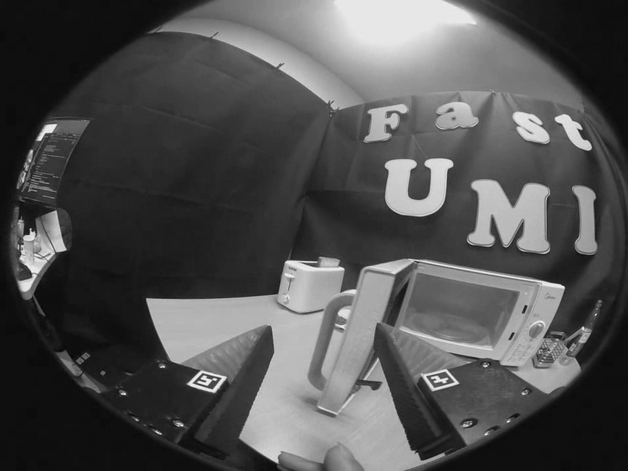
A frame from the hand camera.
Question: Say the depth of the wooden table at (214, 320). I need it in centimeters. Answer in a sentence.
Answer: In camera coordinates, the wooden table at (214, 320) has a depth of 44.6 cm.

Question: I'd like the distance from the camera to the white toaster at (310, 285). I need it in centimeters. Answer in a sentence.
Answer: The distance between the camera and the white toaster at (310, 285) comes out to 61.4 cm.

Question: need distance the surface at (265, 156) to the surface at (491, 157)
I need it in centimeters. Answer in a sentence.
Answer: In the real scene, the surface at (265, 156) and the surface at (491, 157) are separated by 103.4 cm, point to point.

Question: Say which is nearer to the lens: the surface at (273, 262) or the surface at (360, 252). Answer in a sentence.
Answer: Of the two, the surface at (273, 262) and the surface at (360, 252), the one nearest the camera is the surface at (360, 252).

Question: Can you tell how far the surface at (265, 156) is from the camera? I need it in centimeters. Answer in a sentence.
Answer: The surface at (265, 156) has a depth from the camera of 98.3 cm.

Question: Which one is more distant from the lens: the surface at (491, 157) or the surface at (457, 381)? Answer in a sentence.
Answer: For the surface at (491, 157) versus the surface at (457, 381), the deeper object is the surface at (491, 157).

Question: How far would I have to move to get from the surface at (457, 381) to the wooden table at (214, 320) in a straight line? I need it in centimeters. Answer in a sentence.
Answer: Between the surface at (457, 381) and the wooden table at (214, 320), the distance is 52.6 cm.

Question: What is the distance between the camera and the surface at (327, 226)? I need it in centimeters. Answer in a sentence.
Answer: By my estimate, the surface at (327, 226) is 109.6 cm from the camera.

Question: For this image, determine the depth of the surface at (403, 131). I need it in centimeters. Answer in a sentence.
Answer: The surface at (403, 131) appears at a camera distance of 90.4 cm.

